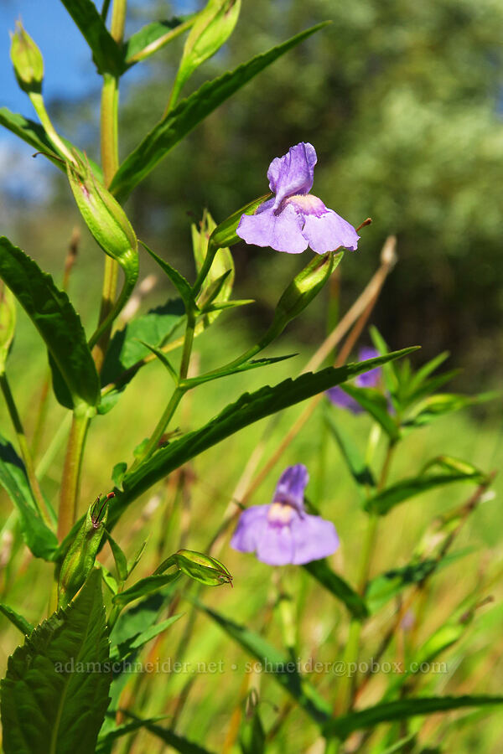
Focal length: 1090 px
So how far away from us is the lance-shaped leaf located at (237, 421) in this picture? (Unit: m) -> 0.22 m
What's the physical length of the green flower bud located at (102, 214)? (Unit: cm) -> 3 cm
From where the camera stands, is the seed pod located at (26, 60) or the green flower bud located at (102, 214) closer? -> the green flower bud
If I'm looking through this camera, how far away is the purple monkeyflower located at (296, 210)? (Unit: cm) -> 22 cm
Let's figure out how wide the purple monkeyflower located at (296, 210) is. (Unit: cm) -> 2 cm
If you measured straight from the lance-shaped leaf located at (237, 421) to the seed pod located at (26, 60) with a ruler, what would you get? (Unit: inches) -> 4 in
